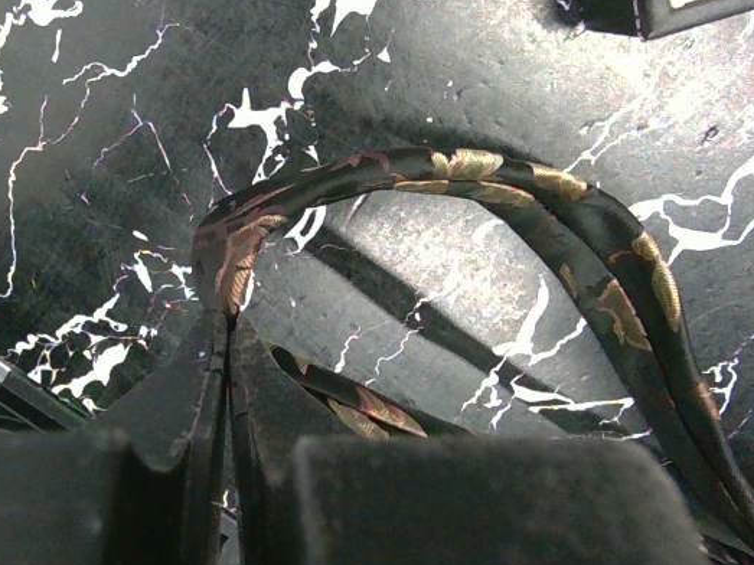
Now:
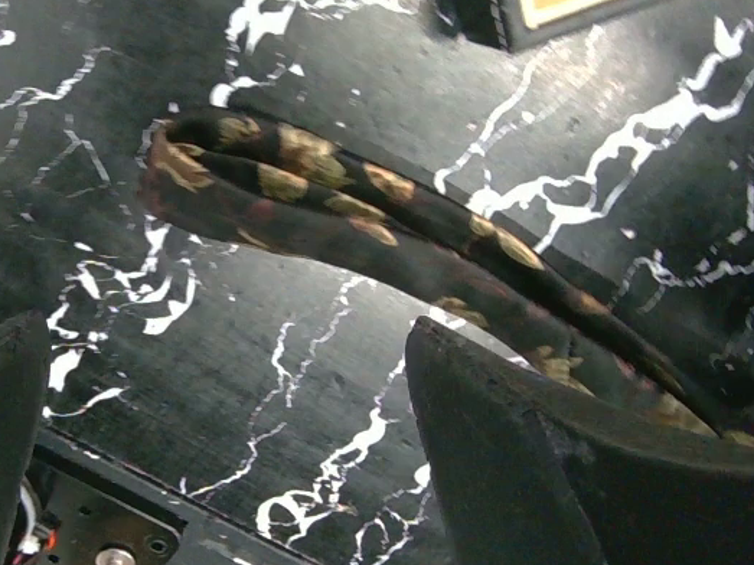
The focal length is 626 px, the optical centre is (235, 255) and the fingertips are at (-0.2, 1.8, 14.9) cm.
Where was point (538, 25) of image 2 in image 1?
[687, 4]
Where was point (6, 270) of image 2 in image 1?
[59, 253]
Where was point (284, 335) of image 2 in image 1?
[348, 348]
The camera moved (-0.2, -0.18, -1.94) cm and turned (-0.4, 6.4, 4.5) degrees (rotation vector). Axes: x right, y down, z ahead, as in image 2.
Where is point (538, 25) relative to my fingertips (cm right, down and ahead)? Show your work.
Same point in image 1: (687, 4)
Lens distortion: small
With the camera's turn undone = (687, 4) rotated by (0.4, -6.4, -4.5) degrees = (570, -14)
Disparity in y = -14 - 25 = -39 px
Pixels from centre = -14 - 255 = -269 px
Depth = (focal length * move down - pixels from centre * move ahead) / disparity = (626 * (-0.18) - (-269) * (-1.94)) / (-39) = (-112.68 - 521.86) / (-39) = -634.54 / (-39) = 16.3 cm
Right of the camera: about 8.0 cm
Down from the camera: about -6.1 cm
From the fingertips = (right, down, depth) - fingertips = (8.0, -6.1, 16.3) - (-0.2, 1.8, 14.9) = (8.2, -7.9, 1.4) cm
Between the fingers? no
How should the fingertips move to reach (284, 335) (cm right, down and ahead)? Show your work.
Same point in image 1: (348, 348)
Lens distortion: small
With the camera's turn undone = (348, 348) rotated by (0.4, -6.4, -4.5) degrees = (284, 336)
Disparity in y = 336 - 335 = 1 px, too small to triangulate
Estimated depth: about 26.0 cm
Right of the camera = (x - centre x) * depth / focal length = (284 - 235) * 26.0 / 626 = 2.0 cm
Down from the camera = (y - centre y) * depth / focal length = (335 - 255) * 26.0 / 626 = 3.3 cm
From the fingertips = (right, down, depth) - fingertips = (2.0, 3.3, 26.0) - (-0.2, 1.8, 14.9) = (2.2, 1.5, 11.1) cm
Between the fingers? no
